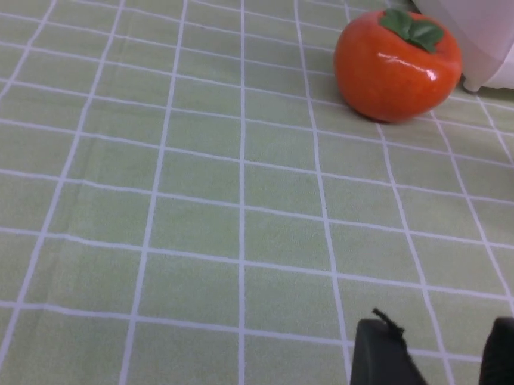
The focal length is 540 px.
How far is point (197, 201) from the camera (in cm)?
29.2
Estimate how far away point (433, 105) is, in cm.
36.3
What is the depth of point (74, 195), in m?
0.278
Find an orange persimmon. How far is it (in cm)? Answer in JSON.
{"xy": [396, 49], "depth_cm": 34.0}
